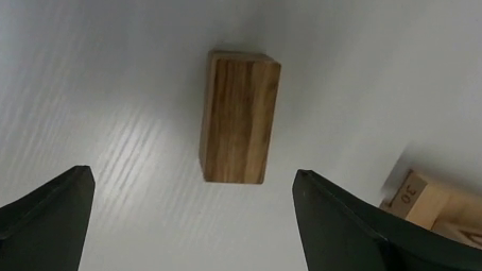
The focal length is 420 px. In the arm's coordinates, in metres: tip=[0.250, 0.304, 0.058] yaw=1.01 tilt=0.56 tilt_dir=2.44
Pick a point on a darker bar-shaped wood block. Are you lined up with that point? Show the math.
Darker bar-shaped wood block: pixel (242, 86)
Where the gripper would land: (177, 123)
Error right in the picture ≈ 0.028 m
Error up in the picture ≈ 0.025 m
Picture right, in the arm's axes = (cos(yaw), sin(yaw)) = (cos(1.01), sin(1.01)) = (0.532, 0.847)
Picture up, in the arm's axes = (-sin(yaw), cos(yaw)) = (-0.847, 0.532)
Move = error right × picture right + error up × picture up = 0.028 × (0.532, 0.847) + 0.025 × (-0.847, 0.532) = (-0.006, 0.037) m
Goal = tip + move = (0.250, 0.304) + (-0.006, 0.037) = (0.244, 0.341) m
Distance to move = √((-0.006)² + 0.037²) = 0.037 m
Lined up (within 0.02 m)? 0.037 ≥ 0.02, so no
